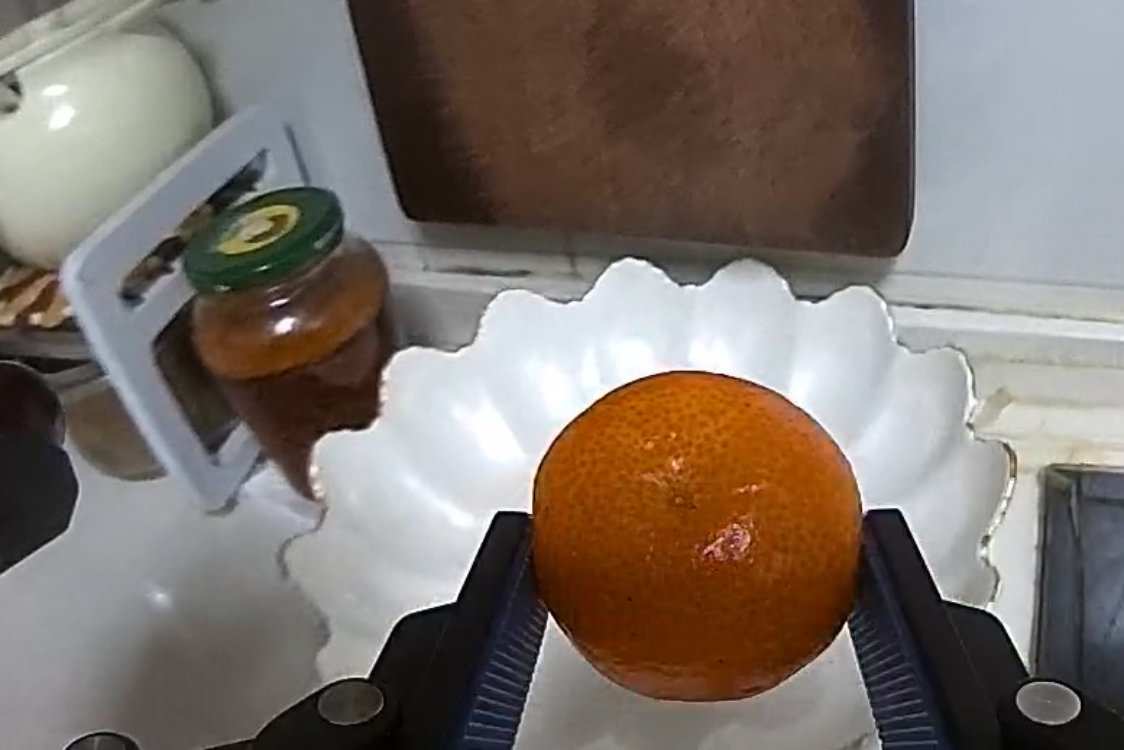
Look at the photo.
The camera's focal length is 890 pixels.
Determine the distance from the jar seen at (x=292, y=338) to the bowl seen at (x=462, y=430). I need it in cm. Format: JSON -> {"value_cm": 9.3}
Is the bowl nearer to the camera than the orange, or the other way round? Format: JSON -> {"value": "orange"}
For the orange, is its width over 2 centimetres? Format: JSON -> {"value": true}
